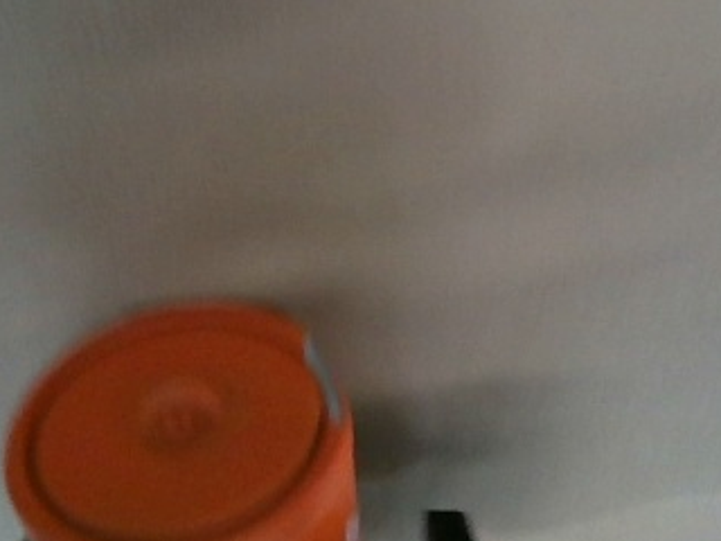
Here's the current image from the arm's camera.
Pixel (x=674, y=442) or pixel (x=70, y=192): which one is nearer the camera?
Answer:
pixel (x=70, y=192)
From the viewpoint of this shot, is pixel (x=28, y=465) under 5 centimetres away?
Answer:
no
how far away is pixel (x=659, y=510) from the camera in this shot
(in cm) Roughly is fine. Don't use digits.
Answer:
seventeen centimetres
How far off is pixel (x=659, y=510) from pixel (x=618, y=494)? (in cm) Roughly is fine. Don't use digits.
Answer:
one centimetre
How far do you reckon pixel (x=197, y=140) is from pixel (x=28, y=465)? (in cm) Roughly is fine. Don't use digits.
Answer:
five centimetres
